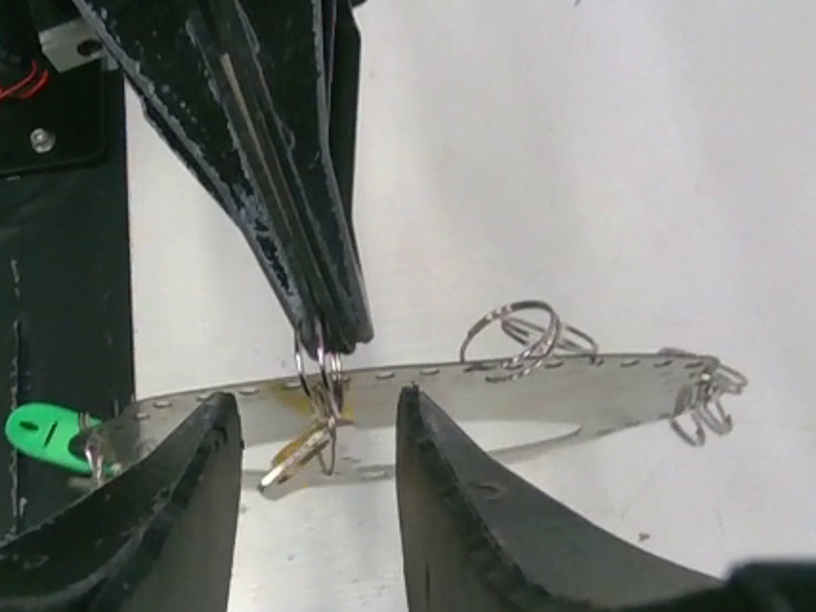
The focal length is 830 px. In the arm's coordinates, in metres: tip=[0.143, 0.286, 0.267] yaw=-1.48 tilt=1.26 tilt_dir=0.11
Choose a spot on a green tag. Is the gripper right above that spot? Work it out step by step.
Green tag: at (44, 427)
Going straight down, the gripper lands at: (365, 551)
Error right in the picture ≈ -0.157 m
Error up in the picture ≈ 0.060 m
Picture right, in the arm's axes = (cos(yaw), sin(yaw)) = (cos(-1.48), sin(-1.48)) = (0.091, -0.996)
Picture up, in the arm's axes = (-sin(yaw), cos(yaw)) = (0.996, 0.091)
Move = error right × picture right + error up × picture up = -0.157 × (0.091, -0.996) + 0.060 × (0.996, 0.091) = (0.045, 0.162) m
Target = tip + move = (0.143, 0.286) + (0.045, 0.162) = (0.188, 0.448) m
Length of the move = √(0.045² + 0.162²) = 0.168 m
Lined up (within 0.02 m)? 0.168 ≥ 0.02, so no
